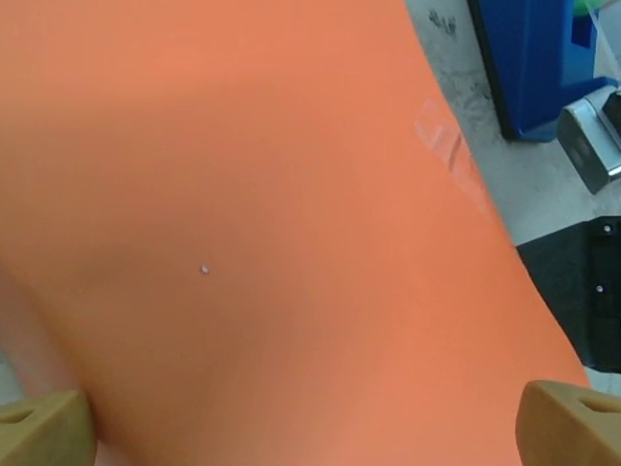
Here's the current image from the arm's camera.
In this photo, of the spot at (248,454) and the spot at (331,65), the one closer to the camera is the spot at (248,454).
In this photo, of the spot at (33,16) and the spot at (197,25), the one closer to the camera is the spot at (33,16).
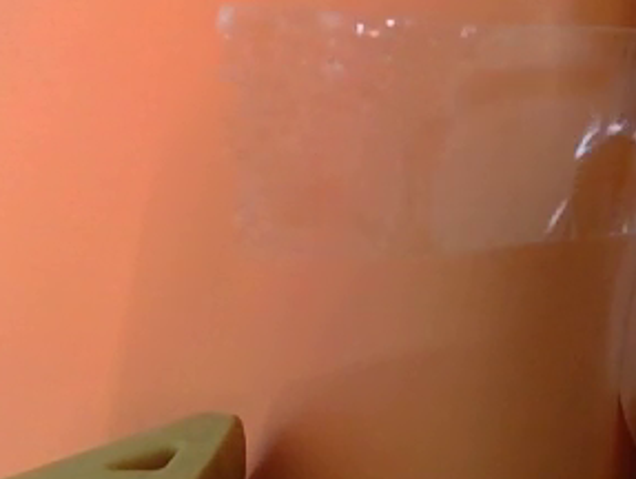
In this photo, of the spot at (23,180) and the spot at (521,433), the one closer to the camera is the spot at (521,433).
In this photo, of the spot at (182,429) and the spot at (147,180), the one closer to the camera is the spot at (182,429).
